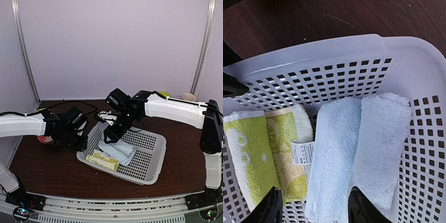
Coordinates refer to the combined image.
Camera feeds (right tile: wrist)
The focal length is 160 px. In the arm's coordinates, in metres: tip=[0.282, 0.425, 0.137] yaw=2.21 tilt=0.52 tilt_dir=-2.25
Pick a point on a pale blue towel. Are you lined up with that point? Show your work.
Pale blue towel: at (361, 144)
Where the gripper would land: (324, 166)
Error right in the picture: about 0.038 m
Error up in the picture: about 0.026 m
Picture right, in the arm's axes = (cos(yaw), sin(yaw)) = (cos(2.21), sin(2.21)) = (-0.597, 0.803)
Picture up, in the arm's axes = (-sin(yaw), cos(yaw)) = (-0.803, -0.597)
Move = error right * picture right + error up * picture up = 0.038 * (-0.597, 0.803) + 0.026 * (-0.803, -0.597) = (-0.044, 0.015) m
Goal = tip + move = (0.282, 0.425) + (-0.044, 0.015) = (0.238, 0.440) m
Length of the move = sqrt((-0.044)^2 + 0.015^2) = 0.046 m
Lined up (within 0.02 m)? 0.046 >= 0.02, so no
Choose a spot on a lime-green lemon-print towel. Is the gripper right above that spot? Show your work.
Lime-green lemon-print towel: at (261, 152)
Where the gripper would land: (324, 166)
Error right in the picture: about -0.071 m
Error up in the picture: about 0.014 m
Picture right, in the arm's axes = (cos(yaw), sin(yaw)) = (cos(2.21), sin(2.21)) = (-0.597, 0.803)
Picture up, in the arm's axes = (-sin(yaw), cos(yaw)) = (-0.803, -0.597)
Move = error right * picture right + error up * picture up = -0.071 * (-0.597, 0.803) + 0.014 * (-0.803, -0.597) = (0.031, -0.065) m
Goal = tip + move = (0.282, 0.425) + (0.031, -0.065) = (0.313, 0.360) m
Length of the move = sqrt(0.031^2 + (-0.065)^2) = 0.072 m
Lined up (within 0.02 m)? 0.072 >= 0.02, so no
